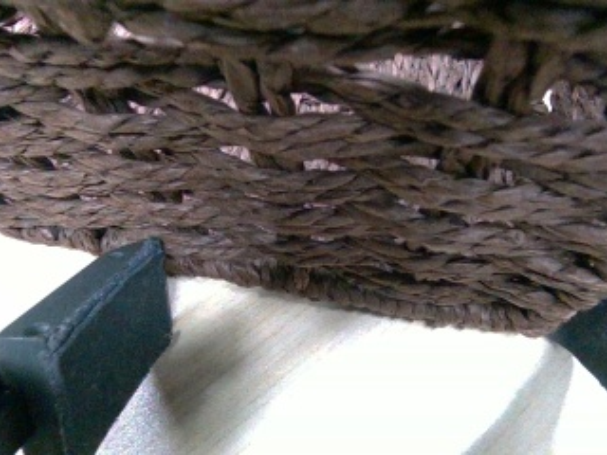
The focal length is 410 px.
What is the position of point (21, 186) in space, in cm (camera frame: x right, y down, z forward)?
(-5.8, -0.8, 8.8)

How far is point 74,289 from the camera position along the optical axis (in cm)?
6.6

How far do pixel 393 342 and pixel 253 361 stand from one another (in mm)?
33

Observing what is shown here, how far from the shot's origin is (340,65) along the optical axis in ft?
0.128

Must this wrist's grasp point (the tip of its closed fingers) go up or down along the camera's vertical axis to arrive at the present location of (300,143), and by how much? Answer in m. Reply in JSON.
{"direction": "up", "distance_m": 0.018}

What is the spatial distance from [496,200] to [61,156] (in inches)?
2.67

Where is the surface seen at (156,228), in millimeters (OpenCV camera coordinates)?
(-29, 0, 82)

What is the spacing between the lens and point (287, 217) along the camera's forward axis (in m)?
0.074

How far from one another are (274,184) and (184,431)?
0.198ft

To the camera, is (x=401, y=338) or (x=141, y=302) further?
(x=401, y=338)

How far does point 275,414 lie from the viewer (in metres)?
0.091

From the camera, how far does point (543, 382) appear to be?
0.091 metres

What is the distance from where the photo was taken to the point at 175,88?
1.92 inches

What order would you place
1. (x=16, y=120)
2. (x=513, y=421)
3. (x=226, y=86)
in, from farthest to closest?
1. (x=513, y=421)
2. (x=16, y=120)
3. (x=226, y=86)

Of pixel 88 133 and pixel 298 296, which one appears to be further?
pixel 298 296

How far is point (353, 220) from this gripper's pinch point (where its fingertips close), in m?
0.046

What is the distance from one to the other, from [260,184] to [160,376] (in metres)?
0.054

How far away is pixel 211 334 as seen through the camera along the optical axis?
0.099 metres

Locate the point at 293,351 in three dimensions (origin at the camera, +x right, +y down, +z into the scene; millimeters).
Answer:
(-2, 29, 97)

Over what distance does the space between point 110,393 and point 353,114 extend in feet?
0.191

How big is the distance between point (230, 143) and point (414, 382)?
0.069 m

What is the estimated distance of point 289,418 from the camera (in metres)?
0.090

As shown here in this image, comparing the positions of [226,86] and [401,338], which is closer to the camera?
[226,86]

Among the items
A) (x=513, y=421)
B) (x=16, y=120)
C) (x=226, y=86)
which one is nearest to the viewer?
(x=226, y=86)

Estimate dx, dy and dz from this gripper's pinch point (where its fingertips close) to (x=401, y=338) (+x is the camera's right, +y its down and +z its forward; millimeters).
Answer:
(8, 19, -16)

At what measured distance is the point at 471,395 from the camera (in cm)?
9.0

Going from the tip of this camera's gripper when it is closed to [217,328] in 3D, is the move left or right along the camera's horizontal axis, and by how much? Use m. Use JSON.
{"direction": "left", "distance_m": 0.036}
